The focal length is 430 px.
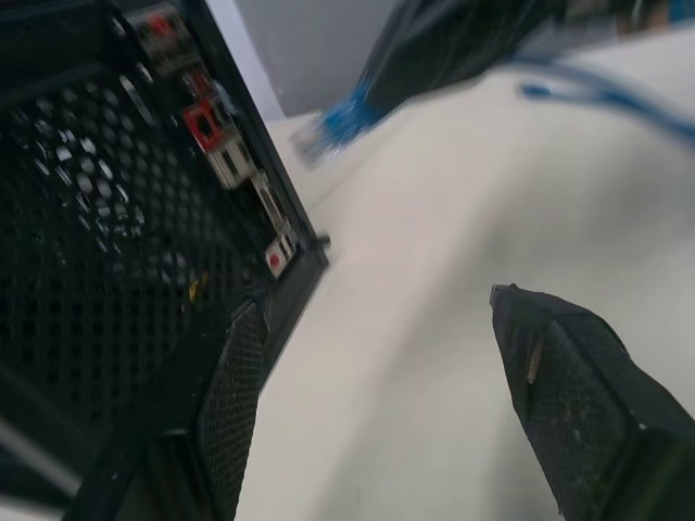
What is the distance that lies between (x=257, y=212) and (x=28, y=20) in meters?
0.125

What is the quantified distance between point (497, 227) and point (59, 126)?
0.229 meters

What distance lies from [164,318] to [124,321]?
0.019 m

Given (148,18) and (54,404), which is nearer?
(54,404)

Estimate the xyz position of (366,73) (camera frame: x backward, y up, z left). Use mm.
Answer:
(-119, 53, -5)

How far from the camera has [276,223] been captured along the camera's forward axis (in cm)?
25.4

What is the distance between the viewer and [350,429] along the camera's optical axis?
0.609ft

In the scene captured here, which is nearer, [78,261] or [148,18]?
[78,261]

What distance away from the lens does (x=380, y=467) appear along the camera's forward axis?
0.165 meters

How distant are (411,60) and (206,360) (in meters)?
0.087

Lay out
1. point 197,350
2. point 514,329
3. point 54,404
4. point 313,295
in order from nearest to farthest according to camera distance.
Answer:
point 197,350
point 514,329
point 54,404
point 313,295

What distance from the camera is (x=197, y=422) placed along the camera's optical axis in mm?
59

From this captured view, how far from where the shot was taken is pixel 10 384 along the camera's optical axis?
123 millimetres

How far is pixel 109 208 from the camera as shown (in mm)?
165

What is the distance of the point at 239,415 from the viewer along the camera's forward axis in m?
0.077

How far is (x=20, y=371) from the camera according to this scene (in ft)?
0.414

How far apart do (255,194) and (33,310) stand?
0.129m

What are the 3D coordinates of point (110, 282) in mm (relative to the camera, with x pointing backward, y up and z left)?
(-160, -8, 89)

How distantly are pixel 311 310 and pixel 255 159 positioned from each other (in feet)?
0.326

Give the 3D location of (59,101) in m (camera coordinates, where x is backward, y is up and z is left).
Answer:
(-0.151, 0.058, 0.103)

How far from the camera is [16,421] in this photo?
0.407 ft

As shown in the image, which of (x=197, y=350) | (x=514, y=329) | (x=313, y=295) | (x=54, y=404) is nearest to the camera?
(x=197, y=350)

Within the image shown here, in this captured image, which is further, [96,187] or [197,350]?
[96,187]
